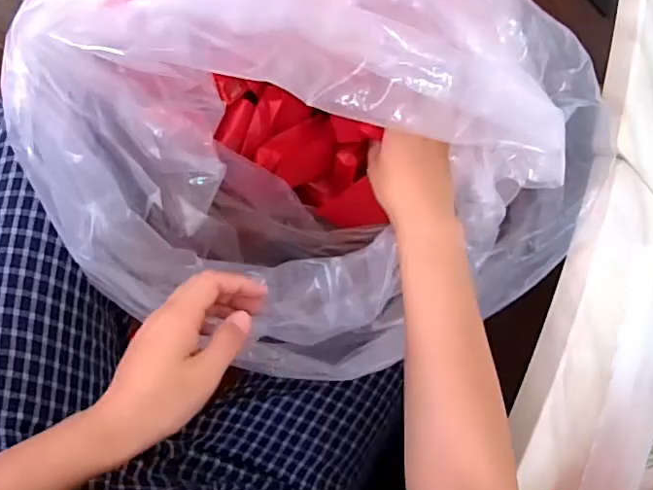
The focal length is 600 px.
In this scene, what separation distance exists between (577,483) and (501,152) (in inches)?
12.62

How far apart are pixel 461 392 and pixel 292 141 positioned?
284 millimetres

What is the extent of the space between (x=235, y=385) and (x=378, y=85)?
0.352 meters

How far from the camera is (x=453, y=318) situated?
40.5 centimetres

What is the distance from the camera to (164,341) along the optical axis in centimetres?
34.6

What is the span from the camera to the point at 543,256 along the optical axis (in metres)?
0.509

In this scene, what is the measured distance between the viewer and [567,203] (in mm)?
520

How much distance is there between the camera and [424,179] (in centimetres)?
44.8

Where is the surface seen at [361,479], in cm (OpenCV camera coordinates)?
(4.0, 23.7, 57.5)

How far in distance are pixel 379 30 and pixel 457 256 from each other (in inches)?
6.58

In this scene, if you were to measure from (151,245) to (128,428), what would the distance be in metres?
0.174

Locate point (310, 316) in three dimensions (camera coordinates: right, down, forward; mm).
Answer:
(-13, 59, 496)

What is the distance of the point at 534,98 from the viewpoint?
421 millimetres

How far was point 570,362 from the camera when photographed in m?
0.469

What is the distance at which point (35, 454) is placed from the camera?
0.983 ft

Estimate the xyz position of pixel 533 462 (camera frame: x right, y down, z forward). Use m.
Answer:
(0.180, 0.183, 0.467)

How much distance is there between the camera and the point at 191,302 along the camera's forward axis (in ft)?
1.189
